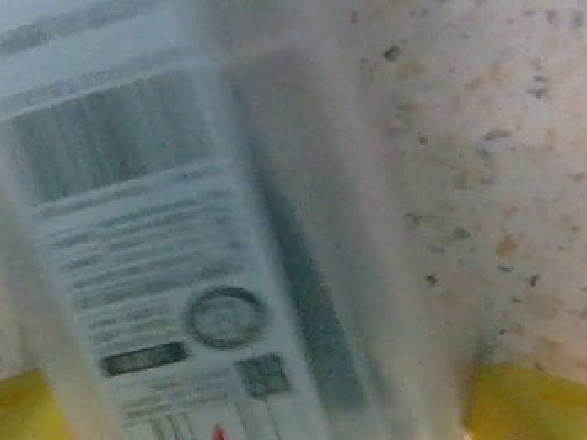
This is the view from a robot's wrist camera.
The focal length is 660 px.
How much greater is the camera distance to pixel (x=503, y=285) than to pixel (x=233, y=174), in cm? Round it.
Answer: 2
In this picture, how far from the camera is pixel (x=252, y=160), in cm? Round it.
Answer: 7
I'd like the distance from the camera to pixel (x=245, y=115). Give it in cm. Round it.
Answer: 7
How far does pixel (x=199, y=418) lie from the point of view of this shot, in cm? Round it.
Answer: 8
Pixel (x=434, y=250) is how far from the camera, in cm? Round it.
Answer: 9
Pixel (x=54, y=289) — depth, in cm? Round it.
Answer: 7
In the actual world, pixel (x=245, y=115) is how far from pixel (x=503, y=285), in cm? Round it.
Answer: 4
